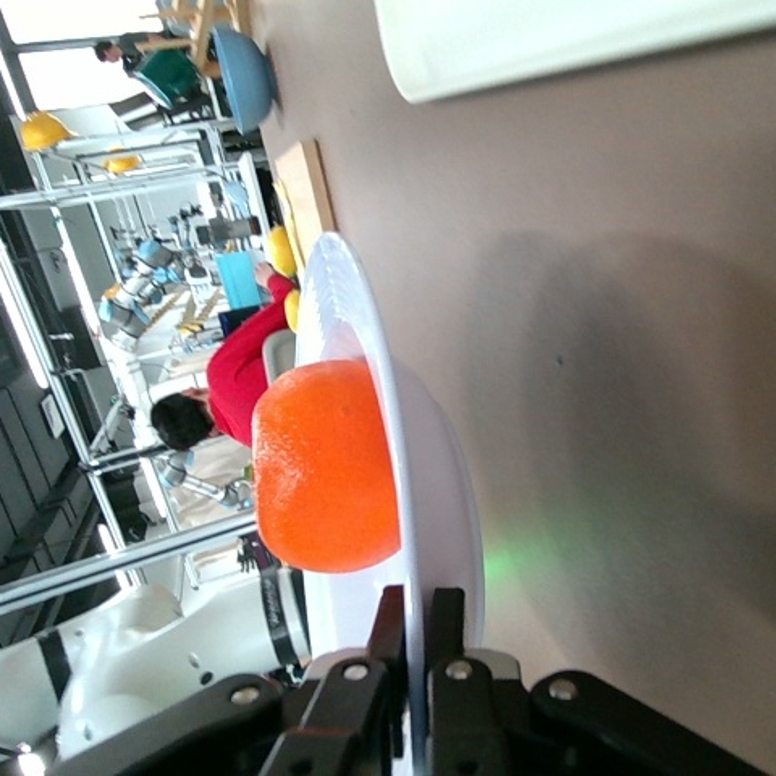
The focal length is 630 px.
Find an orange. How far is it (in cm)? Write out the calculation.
Position in the image: (324, 476)
Endpoints: (310, 364), (333, 572)
Apparent size = √((333 − 310)² + (572 − 364)²) = 209 px
Actual size ≈ 6.8 cm
Distance = focal length × actual size ÷ apparent size = 630 × 6.8 ÷ 209 = 20.5 cm
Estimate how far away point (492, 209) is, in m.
0.285
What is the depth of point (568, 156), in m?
0.214
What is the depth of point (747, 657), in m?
0.193
